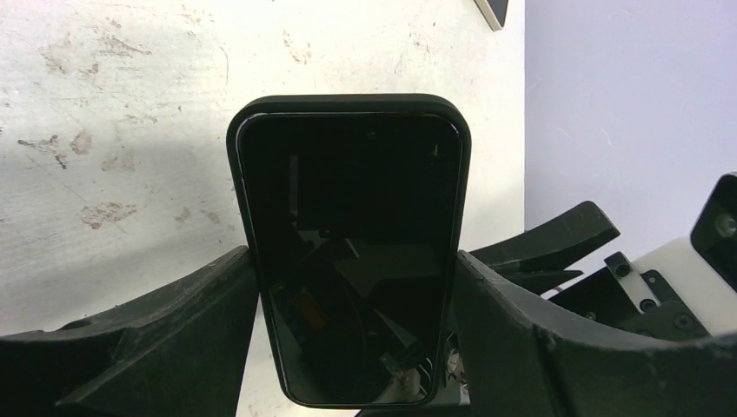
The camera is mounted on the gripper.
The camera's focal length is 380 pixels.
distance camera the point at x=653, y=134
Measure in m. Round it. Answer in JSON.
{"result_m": 0.59}
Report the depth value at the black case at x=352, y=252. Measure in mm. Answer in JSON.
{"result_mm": 133}
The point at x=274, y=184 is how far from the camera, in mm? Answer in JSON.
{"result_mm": 119}
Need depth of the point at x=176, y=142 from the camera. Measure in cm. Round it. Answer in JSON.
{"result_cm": 19}
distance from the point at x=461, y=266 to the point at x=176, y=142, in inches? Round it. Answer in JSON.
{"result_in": 6}
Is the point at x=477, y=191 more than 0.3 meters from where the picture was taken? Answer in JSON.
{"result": true}
